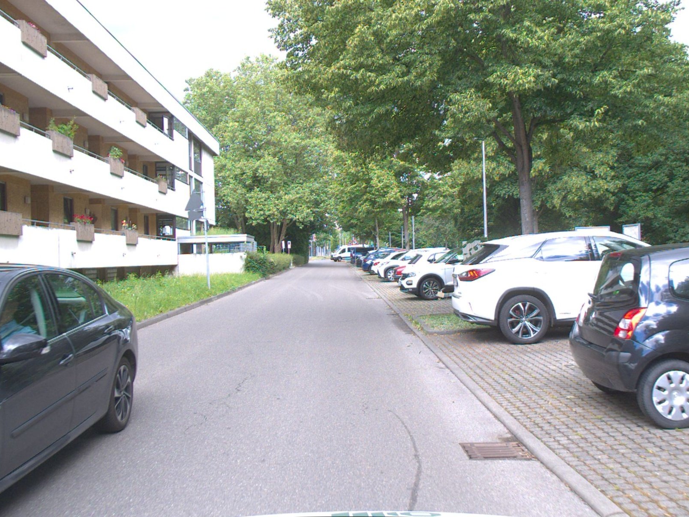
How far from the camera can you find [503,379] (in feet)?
27.3

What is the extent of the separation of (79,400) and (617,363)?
14.2ft

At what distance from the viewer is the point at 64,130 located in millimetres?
28120

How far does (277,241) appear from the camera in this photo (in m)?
77.8

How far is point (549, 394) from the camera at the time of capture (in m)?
7.28

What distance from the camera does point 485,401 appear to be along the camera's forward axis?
7.38 m

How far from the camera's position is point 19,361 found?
4.06 metres

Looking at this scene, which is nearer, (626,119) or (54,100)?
(626,119)

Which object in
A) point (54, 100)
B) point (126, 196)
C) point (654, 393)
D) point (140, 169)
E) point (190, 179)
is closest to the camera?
point (654, 393)

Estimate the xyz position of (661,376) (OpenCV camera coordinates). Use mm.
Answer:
(2604, 922, 5694)

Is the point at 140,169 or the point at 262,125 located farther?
the point at 262,125

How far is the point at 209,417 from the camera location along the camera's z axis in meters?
6.67

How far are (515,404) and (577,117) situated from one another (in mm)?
7334

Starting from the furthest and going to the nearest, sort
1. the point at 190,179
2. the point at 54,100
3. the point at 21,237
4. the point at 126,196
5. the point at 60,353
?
1. the point at 190,179
2. the point at 126,196
3. the point at 54,100
4. the point at 21,237
5. the point at 60,353

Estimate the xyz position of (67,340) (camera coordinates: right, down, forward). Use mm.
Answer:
(-1956, 552, 4932)

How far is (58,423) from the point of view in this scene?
4.50 m

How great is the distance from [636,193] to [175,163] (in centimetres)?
2732

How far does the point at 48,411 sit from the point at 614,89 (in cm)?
1093

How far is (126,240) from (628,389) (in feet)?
88.7

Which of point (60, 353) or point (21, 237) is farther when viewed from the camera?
point (21, 237)

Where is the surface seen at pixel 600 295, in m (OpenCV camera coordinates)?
(2.43, 0.34, 6.60)

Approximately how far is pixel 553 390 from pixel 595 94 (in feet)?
28.6

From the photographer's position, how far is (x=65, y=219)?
2722cm
